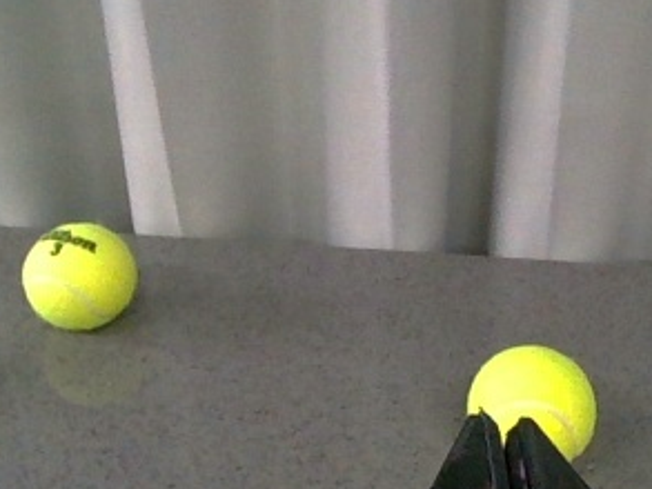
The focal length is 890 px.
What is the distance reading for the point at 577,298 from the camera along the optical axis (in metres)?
0.614

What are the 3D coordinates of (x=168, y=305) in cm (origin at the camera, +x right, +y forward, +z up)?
(-10.8, 62.5, -4.2)

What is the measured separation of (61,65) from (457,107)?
0.295 m

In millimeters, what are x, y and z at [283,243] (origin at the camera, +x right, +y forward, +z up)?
(-32, 694, 1)

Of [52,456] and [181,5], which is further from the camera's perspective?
[181,5]

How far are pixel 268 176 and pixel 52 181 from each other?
17.8 cm

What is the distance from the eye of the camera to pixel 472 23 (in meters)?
0.600

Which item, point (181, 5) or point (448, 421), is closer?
point (448, 421)

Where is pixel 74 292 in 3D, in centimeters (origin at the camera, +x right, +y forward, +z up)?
(-15.6, 57.2, -3.0)

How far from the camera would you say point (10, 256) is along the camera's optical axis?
0.688 meters

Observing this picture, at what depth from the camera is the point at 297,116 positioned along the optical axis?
26.22 inches

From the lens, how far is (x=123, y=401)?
538mm

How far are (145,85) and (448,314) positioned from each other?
263mm

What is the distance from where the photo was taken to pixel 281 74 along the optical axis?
65.2cm

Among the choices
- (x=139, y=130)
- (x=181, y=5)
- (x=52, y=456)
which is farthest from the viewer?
(x=139, y=130)

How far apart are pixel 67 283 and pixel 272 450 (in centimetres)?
17.6

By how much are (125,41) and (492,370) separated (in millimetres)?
338

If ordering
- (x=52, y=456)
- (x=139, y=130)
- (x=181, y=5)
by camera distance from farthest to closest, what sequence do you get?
(x=139, y=130) → (x=181, y=5) → (x=52, y=456)

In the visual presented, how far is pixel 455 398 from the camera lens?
52.5 centimetres

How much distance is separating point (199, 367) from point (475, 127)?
0.858 ft

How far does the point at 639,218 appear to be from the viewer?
2.170ft

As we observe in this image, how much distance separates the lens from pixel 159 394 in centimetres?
54.3
